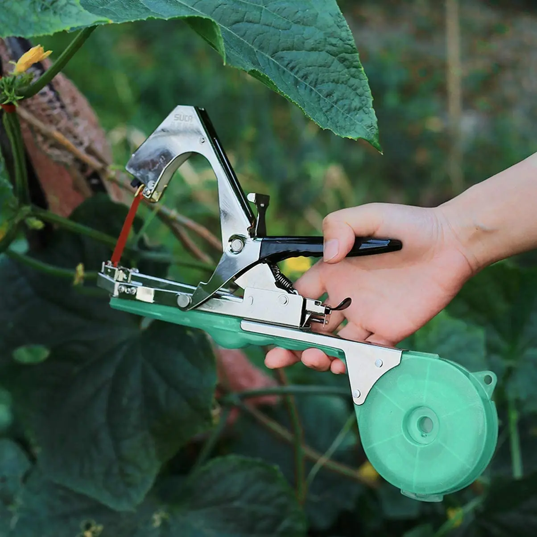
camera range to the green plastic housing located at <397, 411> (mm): 662
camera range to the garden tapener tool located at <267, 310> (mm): 701
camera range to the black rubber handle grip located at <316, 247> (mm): 703
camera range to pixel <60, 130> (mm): 895
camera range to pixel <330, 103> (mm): 674
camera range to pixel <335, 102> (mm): 674
